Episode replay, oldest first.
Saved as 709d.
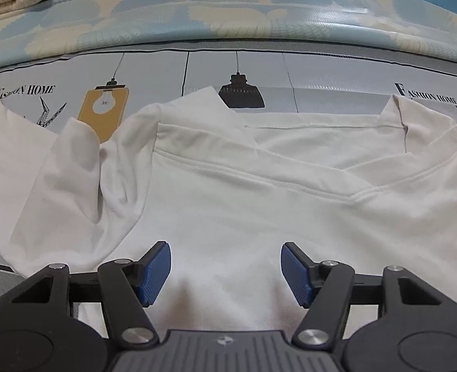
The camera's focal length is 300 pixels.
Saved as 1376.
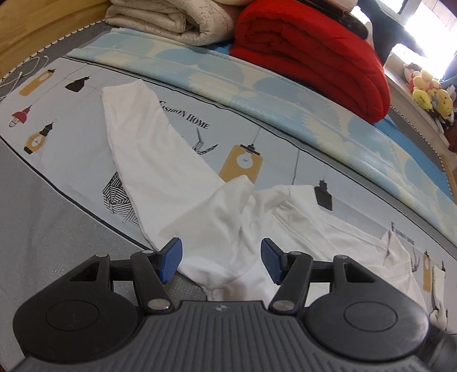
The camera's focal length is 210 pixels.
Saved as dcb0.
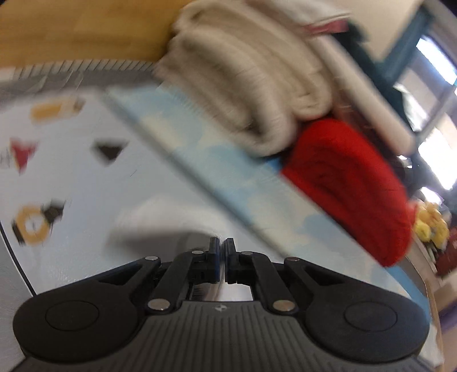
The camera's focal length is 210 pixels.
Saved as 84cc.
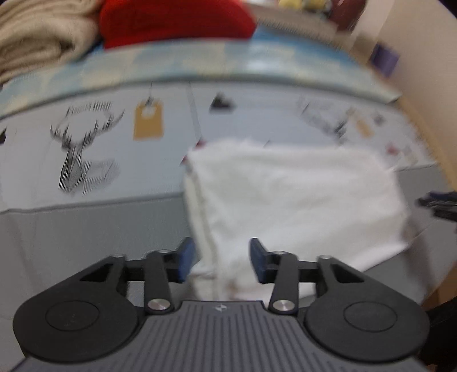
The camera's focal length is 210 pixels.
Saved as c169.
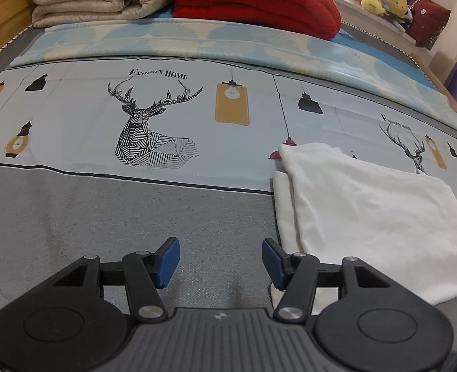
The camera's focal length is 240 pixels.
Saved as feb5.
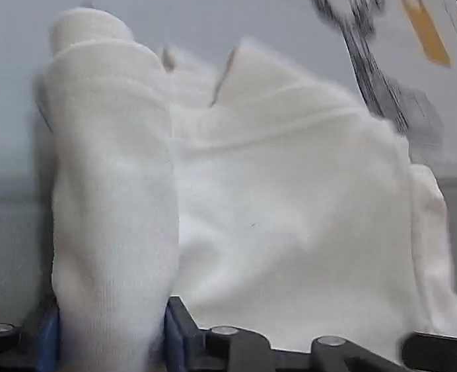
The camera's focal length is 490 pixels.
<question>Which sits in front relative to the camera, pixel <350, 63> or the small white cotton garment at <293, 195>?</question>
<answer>small white cotton garment at <293, 195></answer>
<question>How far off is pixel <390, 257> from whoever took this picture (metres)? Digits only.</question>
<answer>0.219</answer>
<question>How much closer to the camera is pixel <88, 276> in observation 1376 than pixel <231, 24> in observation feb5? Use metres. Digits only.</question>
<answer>0.201</answer>
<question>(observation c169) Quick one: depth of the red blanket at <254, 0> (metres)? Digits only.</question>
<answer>0.545</answer>
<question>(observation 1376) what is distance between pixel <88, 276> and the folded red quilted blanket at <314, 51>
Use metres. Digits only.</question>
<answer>0.656</answer>
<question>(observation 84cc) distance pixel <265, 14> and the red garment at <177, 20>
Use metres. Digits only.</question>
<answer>0.723</answer>
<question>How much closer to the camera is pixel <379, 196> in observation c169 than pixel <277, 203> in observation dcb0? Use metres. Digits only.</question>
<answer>0.153</answer>
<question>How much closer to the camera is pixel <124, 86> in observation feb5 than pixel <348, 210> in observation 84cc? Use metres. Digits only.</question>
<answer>0.178</answer>
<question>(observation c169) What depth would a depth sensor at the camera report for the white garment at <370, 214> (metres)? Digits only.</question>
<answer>0.312</answer>
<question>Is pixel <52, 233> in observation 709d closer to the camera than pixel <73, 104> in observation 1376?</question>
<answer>Yep</answer>
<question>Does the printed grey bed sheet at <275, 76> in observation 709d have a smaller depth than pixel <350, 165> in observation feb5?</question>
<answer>Nope</answer>
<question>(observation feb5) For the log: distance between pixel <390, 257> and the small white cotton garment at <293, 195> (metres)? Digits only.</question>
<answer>0.062</answer>
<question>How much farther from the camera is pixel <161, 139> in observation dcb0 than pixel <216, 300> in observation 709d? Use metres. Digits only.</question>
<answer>0.199</answer>
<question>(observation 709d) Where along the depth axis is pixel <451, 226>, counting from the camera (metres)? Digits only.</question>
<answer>0.252</answer>
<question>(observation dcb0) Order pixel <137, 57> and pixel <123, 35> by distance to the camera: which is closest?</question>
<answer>pixel <123, 35></answer>
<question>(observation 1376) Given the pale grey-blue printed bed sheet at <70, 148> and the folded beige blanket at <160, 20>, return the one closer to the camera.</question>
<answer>pale grey-blue printed bed sheet</answer>
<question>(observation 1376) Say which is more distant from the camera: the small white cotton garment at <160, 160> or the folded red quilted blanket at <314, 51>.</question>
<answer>folded red quilted blanket</answer>
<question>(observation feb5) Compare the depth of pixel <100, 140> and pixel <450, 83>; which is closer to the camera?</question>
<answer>pixel <100, 140></answer>
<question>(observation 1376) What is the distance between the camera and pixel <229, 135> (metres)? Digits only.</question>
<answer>0.389</answer>
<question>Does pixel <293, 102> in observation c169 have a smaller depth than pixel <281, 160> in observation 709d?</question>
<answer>Nope</answer>
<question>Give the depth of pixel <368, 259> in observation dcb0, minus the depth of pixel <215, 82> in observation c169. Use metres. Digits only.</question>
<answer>0.109</answer>
